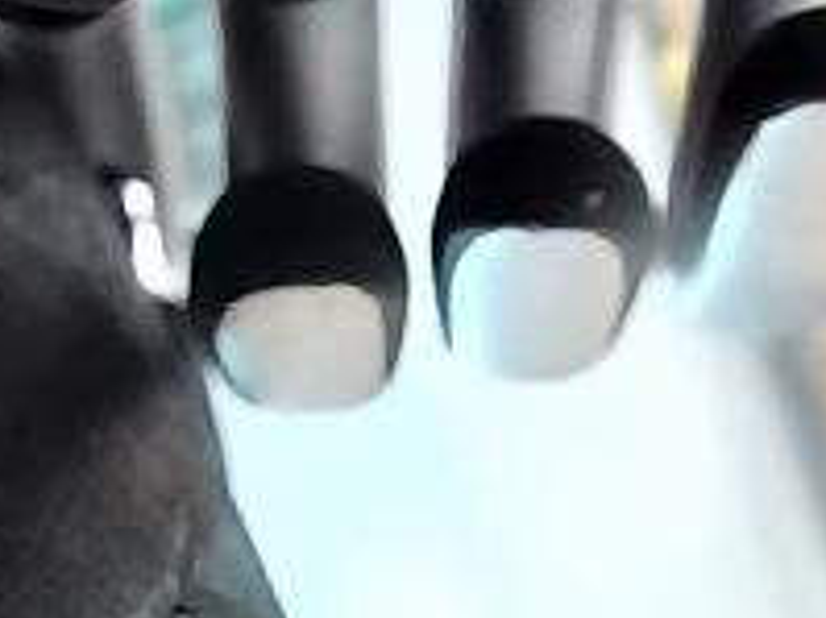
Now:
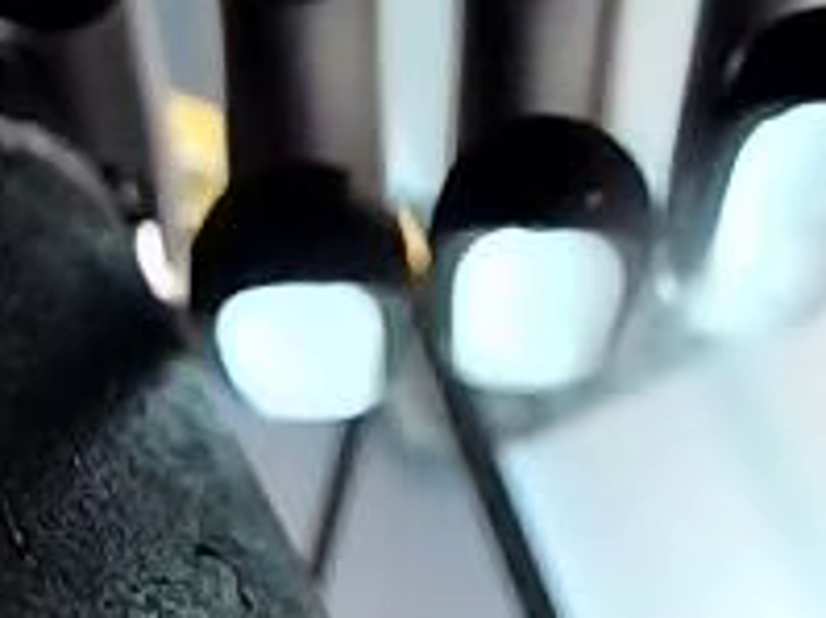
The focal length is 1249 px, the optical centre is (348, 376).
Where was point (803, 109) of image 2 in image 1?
moved
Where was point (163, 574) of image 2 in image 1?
on the gripper
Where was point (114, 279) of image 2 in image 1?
on the gripper
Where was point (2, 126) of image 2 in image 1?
on the gripper
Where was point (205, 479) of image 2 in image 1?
on the gripper
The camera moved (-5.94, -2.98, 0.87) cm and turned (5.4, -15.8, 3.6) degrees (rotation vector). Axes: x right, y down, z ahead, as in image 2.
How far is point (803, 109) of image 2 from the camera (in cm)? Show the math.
In image 1: it moved, so can't triangulate
Depth ≈ 9.4 cm
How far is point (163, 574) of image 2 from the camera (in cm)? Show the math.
In image 1: it moves with the camera, so can't triangulate
Depth ≈ 6.9 cm
